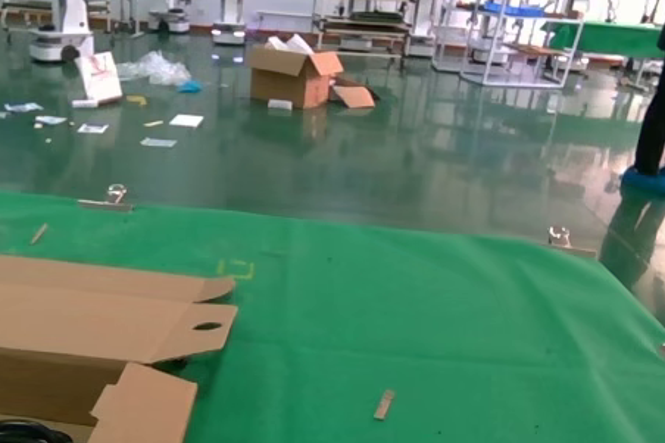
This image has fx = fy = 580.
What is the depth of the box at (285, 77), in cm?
421.3
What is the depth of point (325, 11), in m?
5.487
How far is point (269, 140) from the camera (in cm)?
344.9
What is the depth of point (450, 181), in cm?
306.4
